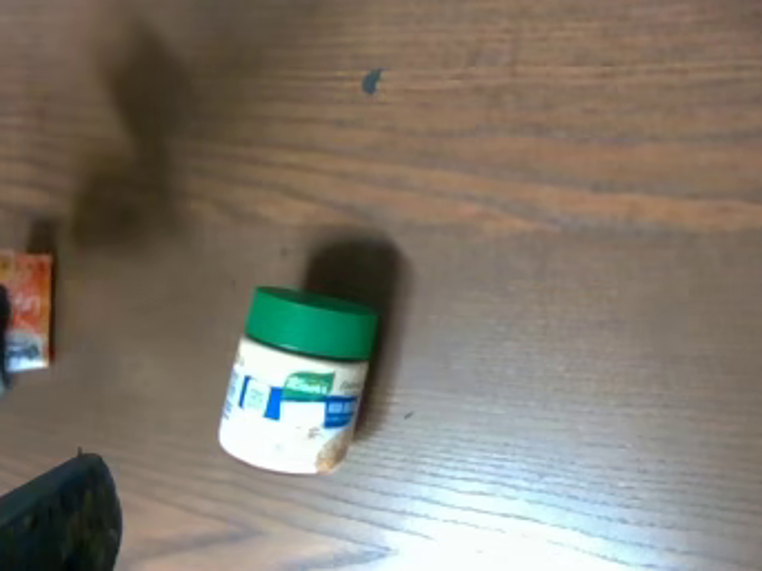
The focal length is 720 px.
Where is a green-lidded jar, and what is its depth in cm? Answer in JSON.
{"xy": [309, 332], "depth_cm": 35.0}
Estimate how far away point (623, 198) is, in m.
0.374
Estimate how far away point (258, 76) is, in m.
0.440
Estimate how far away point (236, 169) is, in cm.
43.9
